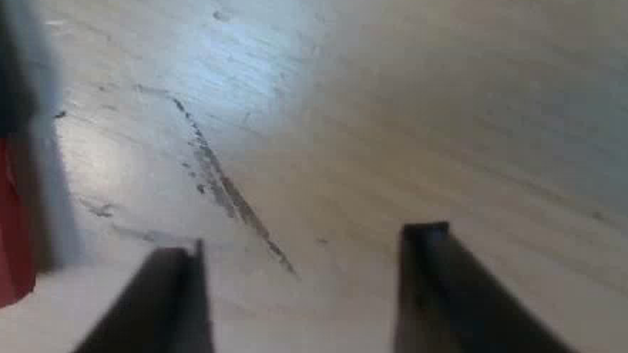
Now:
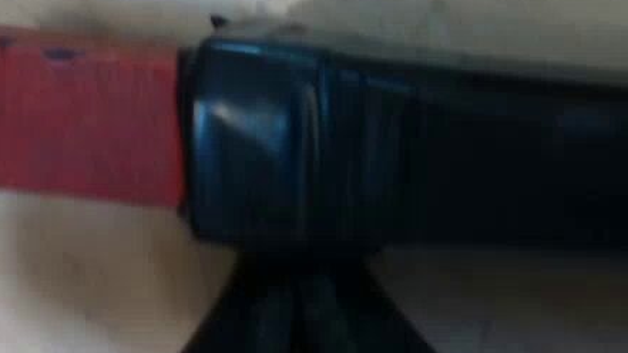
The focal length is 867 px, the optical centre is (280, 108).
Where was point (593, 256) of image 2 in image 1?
out of view
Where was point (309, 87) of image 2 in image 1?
out of view
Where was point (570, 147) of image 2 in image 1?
out of view
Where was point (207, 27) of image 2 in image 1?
out of view
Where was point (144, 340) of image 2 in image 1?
out of view
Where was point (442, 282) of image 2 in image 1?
out of view
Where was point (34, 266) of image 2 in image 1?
out of view
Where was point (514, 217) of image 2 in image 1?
out of view
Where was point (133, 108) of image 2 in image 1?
out of view
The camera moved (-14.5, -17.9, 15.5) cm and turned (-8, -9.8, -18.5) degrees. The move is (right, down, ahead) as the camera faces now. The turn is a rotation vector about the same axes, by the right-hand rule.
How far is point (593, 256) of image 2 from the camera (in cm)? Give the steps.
Same point in image 1: out of view, so can't triangulate
Depth: about 9.6 cm
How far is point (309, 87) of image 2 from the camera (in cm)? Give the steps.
Same point in image 1: out of view, so can't triangulate
Depth: about 9.6 cm
